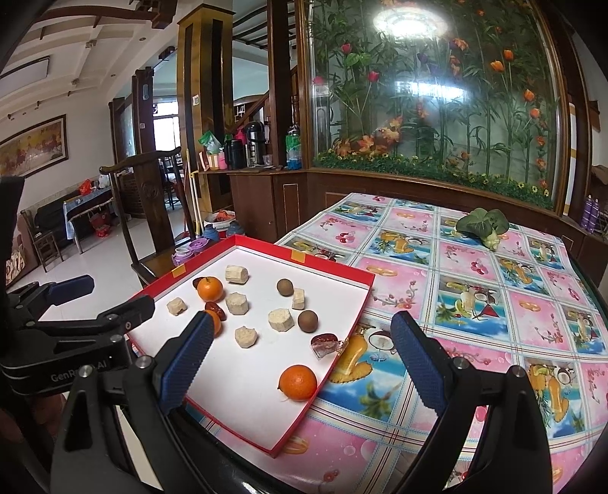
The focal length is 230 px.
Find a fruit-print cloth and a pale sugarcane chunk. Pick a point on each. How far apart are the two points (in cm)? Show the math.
Fruit-print cloth: pixel (332, 448), depth ≈ 13.7 cm
Pale sugarcane chunk: pixel (279, 318), depth ≈ 25.3 cm
Difference across the image ≈ 9.8 cm
Depth difference = 25.3 − 13.7 = 11.6 cm
Straight-line distance = √(difference across the image² + depth difference²) = √(9.8² + 11.6²) = 15.2 cm
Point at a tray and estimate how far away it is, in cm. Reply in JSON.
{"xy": [233, 388], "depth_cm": 18.7}
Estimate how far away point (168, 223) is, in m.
1.041
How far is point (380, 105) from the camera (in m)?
1.172
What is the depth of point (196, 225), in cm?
205.6
